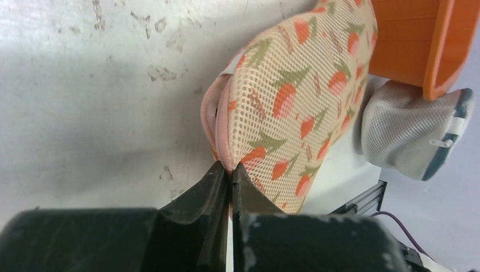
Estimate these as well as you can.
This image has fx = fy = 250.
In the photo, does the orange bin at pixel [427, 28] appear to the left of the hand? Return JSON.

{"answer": false}

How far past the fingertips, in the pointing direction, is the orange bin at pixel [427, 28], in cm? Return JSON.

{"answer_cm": 21.6}

